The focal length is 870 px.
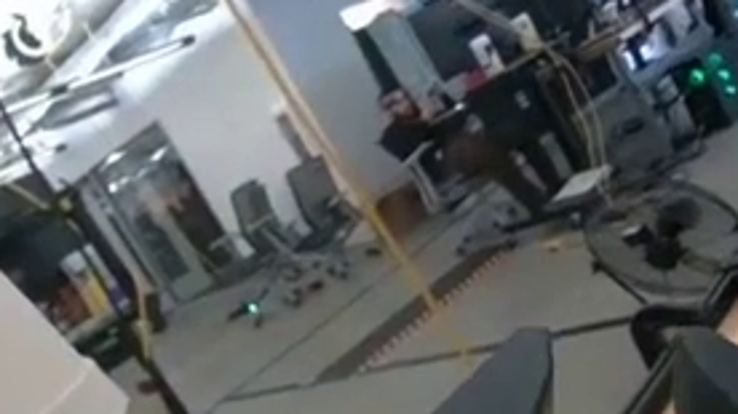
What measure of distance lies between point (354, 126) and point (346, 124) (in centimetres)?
5.0

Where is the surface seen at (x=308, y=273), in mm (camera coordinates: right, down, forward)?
(-337, 400, 5328)

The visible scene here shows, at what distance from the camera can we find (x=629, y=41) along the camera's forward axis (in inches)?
191.72

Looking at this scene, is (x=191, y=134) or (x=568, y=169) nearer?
(x=568, y=169)

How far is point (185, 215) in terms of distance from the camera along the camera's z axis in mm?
5365

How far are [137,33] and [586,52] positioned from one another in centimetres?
260.4

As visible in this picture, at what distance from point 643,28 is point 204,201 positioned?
2.794m

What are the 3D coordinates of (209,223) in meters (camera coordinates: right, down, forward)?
(-0.914, 0.096, 5.381)

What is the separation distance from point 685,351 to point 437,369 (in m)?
3.688

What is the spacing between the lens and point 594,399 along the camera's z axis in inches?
102.89

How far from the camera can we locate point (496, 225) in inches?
195.23

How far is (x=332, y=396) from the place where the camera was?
4.184 meters

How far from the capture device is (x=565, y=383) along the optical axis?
2867mm

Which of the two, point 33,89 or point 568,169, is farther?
point 33,89

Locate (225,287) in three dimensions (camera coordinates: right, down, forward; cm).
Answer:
(-81.7, 47.5, 534.2)

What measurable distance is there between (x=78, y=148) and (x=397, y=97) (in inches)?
72.16

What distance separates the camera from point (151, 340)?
115.81 inches

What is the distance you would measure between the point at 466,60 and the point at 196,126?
1696 millimetres

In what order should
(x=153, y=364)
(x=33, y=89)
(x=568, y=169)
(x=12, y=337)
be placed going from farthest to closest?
(x=33, y=89) → (x=568, y=169) → (x=153, y=364) → (x=12, y=337)

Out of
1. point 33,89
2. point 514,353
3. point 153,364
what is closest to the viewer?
point 514,353

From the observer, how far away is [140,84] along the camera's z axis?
5.356m

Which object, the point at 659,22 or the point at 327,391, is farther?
the point at 659,22

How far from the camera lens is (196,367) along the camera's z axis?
5.117 metres
